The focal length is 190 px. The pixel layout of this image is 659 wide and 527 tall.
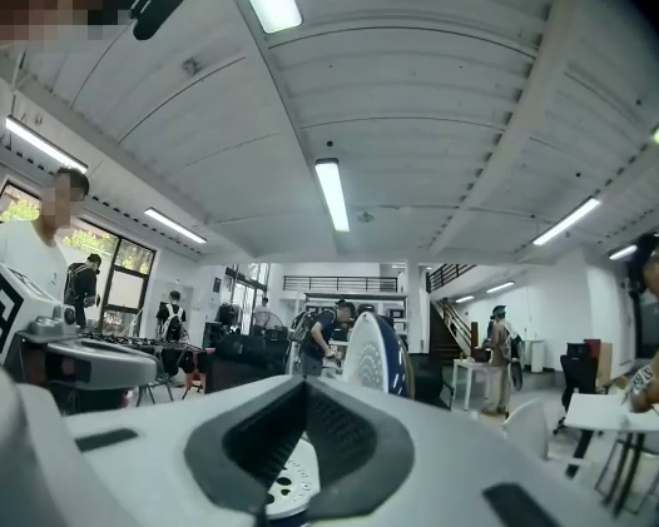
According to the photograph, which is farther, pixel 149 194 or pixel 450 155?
pixel 149 194

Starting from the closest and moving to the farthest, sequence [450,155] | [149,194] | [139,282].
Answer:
[450,155] → [149,194] → [139,282]

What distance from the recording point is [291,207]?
2.647m

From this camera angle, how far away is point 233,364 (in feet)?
3.166

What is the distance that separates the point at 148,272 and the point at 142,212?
159.2 centimetres

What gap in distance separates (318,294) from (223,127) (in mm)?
2918

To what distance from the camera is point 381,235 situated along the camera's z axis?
3335 mm

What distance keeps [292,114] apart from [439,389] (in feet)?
10.344

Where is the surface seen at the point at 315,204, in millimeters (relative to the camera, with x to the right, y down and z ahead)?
(-190, -820, 2587)

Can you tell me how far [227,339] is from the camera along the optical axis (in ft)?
3.384

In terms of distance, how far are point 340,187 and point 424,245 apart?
254.9 cm

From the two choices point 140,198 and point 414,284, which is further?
point 414,284

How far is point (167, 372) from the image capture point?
116.0 cm

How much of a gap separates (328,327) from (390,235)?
2065mm

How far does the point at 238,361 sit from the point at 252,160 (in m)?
1.938

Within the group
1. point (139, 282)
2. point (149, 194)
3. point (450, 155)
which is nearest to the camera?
point (450, 155)

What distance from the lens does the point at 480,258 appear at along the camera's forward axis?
10.897ft

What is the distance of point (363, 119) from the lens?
143.6 centimetres

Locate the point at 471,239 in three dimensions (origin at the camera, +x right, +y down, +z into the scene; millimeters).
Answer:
(2547, -475, 3049)

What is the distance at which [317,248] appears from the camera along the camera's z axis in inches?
155.64

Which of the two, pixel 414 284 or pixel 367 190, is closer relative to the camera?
pixel 367 190

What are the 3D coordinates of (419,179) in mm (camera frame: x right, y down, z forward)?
(1030, -969, 2040)

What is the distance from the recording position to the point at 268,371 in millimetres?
968
